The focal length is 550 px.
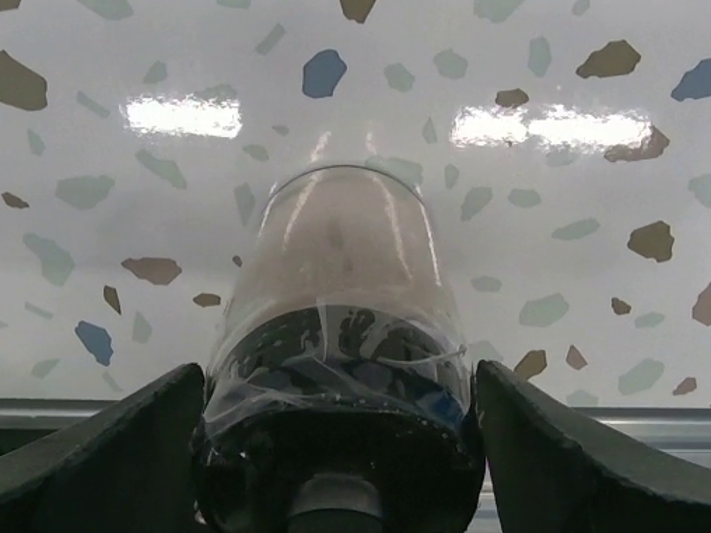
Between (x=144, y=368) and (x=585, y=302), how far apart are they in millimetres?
179

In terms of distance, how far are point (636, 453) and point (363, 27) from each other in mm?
137

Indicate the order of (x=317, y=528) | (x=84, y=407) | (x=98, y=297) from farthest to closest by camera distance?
(x=84, y=407) > (x=98, y=297) > (x=317, y=528)

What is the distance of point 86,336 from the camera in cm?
21.7

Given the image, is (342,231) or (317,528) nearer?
(317,528)

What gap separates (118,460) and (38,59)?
0.439 feet

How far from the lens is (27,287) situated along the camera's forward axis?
207 millimetres

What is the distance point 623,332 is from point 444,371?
0.477ft

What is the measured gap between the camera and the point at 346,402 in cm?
8.9

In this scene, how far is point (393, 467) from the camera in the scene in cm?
9.2

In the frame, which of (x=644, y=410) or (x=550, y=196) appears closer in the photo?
(x=550, y=196)

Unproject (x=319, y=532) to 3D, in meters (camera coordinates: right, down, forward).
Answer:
(-0.005, 0.041, 0.082)

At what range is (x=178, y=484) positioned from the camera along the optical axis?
0.127m

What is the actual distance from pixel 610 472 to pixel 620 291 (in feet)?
0.496

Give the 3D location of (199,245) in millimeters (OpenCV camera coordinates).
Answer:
(-56, -7, 199)

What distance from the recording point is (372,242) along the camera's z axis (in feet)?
0.459

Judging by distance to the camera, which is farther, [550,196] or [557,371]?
[557,371]

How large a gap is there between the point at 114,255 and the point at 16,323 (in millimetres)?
54

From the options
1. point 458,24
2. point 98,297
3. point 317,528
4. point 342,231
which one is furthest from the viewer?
point 98,297

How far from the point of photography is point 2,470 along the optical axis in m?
0.081

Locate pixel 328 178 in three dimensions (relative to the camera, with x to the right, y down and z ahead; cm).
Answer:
(-0.9, -2.8, 17.7)

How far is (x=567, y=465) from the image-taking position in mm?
82

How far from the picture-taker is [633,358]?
222 millimetres
